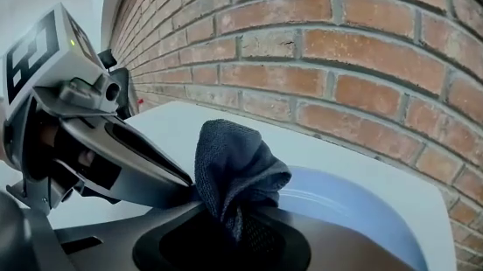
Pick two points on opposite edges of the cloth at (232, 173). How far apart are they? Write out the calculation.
Actual size ≈ 6.7 cm
Edge pixels: (201, 200), (267, 145)
Size in pixels = √((267 - 201)² + (200 - 145)²) = 86 px
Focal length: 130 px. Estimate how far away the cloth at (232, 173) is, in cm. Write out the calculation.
Depth = focal length · actual size / size in pixels = 130 · 6.7 / 86 = 10.1 cm
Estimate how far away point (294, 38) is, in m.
0.170
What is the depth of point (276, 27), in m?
0.180
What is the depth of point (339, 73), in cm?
15.1
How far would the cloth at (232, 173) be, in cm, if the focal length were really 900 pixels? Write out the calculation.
Depth = focal length · actual size / size in pixels = 900 · 6.7 / 86 = 70.1 cm
